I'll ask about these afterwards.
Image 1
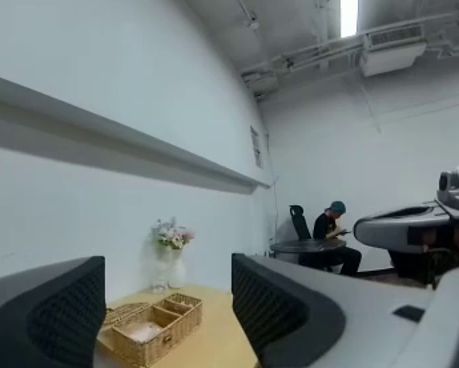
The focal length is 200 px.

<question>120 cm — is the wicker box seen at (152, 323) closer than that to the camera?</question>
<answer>Yes</answer>
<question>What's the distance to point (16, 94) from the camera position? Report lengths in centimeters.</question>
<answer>About 33 cm</answer>
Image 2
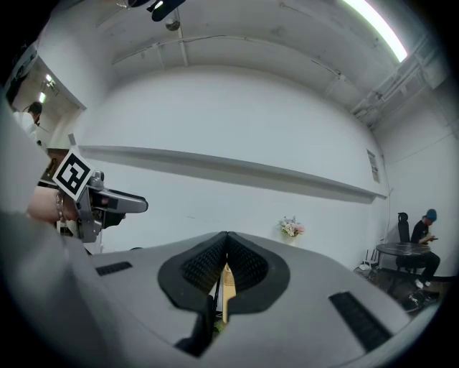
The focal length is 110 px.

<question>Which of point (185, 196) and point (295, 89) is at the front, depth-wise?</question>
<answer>Point (185, 196)</answer>
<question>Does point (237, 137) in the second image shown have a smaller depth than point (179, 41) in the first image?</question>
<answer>Yes</answer>
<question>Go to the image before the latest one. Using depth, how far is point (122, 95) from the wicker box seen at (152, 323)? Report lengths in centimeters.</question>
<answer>About 85 cm</answer>
